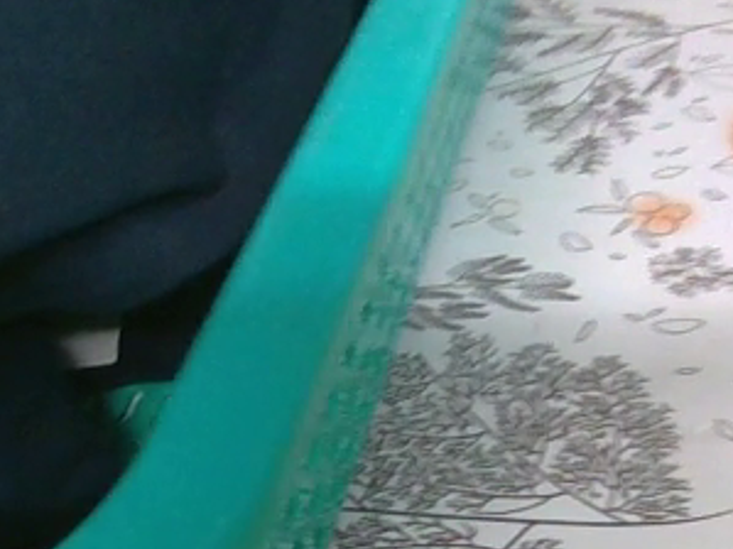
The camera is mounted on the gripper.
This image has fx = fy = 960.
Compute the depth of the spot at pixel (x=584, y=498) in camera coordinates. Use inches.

7.4

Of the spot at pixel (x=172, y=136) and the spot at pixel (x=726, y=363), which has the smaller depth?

spot at pixel (x=172, y=136)

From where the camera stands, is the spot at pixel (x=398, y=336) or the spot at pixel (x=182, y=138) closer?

spot at pixel (x=182, y=138)

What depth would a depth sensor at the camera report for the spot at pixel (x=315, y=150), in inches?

4.5

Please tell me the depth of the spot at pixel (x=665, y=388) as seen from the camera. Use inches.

8.1

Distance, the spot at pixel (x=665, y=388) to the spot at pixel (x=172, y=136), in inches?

4.5

